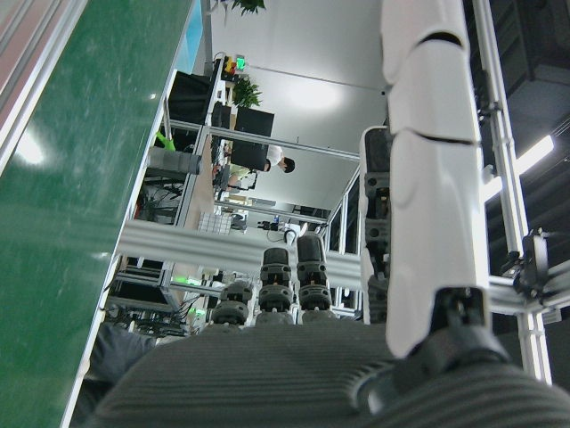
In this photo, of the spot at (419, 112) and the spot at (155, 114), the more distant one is the spot at (155, 114).
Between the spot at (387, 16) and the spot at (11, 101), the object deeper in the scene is the spot at (11, 101).
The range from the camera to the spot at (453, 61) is 17.3 cm.
